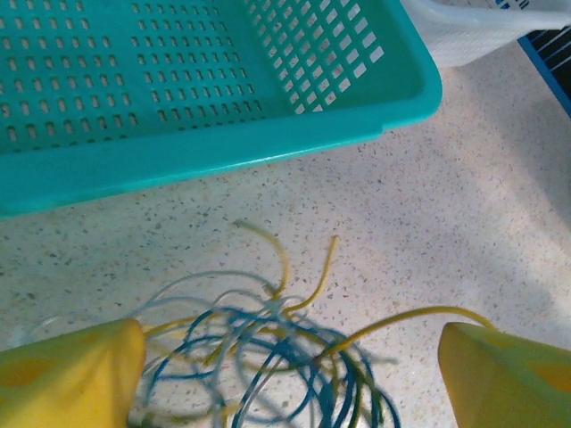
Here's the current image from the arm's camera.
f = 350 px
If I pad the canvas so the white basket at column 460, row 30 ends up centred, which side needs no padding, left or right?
left
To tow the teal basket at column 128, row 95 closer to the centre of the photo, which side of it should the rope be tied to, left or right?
right
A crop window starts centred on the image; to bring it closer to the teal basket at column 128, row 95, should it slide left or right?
left
